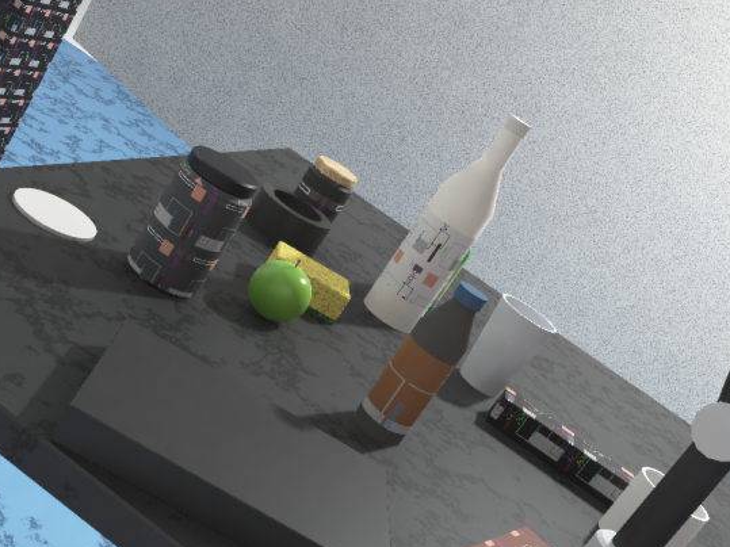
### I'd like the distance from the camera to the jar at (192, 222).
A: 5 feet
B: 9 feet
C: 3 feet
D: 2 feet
C: 3 feet

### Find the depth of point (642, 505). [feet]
3 feet

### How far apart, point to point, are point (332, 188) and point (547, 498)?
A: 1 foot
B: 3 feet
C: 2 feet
C: 2 feet

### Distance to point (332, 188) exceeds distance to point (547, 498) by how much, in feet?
1 foot

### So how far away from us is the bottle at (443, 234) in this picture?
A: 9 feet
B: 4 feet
B: 4 feet

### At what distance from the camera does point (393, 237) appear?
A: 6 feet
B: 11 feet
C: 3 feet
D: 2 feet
A: 6 feet

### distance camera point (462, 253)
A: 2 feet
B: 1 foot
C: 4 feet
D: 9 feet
C: 4 feet

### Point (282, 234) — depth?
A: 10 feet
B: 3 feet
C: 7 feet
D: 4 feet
D: 4 feet

